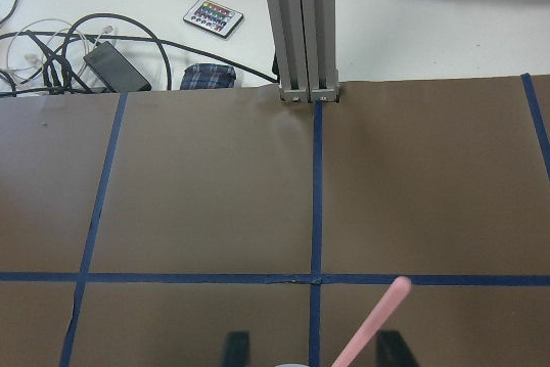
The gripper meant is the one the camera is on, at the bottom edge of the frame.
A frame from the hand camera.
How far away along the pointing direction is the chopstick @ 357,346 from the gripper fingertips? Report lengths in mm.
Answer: Approximately 62 mm.
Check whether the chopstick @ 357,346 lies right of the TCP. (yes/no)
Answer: Yes.
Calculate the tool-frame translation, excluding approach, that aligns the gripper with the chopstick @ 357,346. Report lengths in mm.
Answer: 26 mm to the right, 24 mm down.
